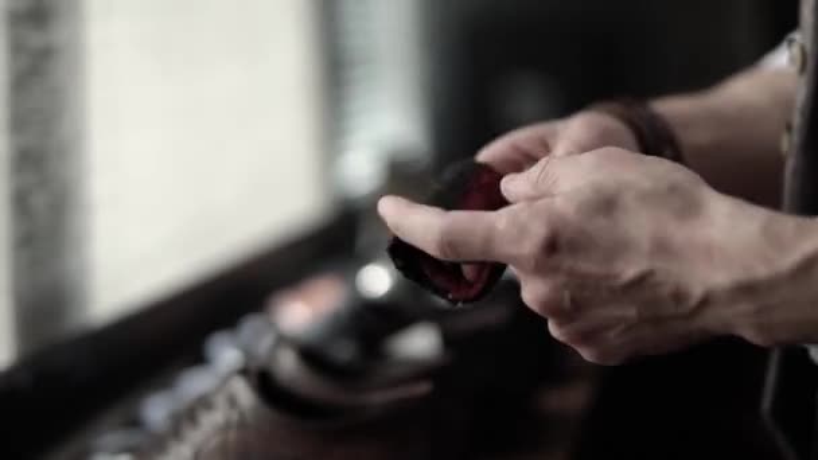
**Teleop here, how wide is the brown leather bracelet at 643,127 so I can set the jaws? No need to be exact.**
About 2 cm.

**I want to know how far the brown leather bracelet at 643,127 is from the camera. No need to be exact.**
About 90 cm.

